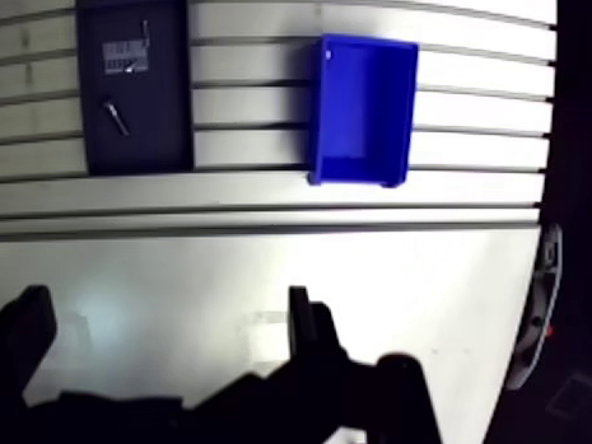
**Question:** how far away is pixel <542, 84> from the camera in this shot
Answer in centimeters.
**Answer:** 57.8 cm.

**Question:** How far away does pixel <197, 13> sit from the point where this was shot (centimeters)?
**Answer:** 50.6 cm.

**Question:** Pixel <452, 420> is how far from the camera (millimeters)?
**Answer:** Somewhere near 733 mm.

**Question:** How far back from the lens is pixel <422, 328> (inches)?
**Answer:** Roughly 26.1 in from the viewpoint.

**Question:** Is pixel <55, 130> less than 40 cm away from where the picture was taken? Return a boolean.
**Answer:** false

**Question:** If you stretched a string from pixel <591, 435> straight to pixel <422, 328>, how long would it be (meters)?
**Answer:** Somewhere around 2.275 m.

